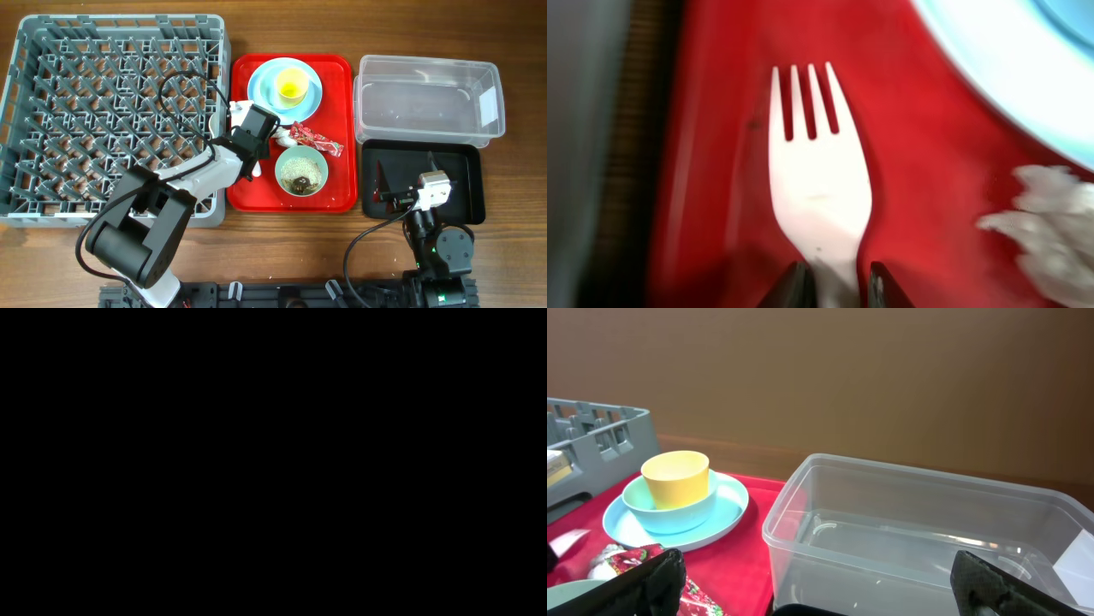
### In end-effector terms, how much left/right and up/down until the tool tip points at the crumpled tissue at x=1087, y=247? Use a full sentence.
The in-plane displacement between the gripper axis and the crumpled tissue at x=1087, y=247 amounts to 6.1 cm right and 1.4 cm up.

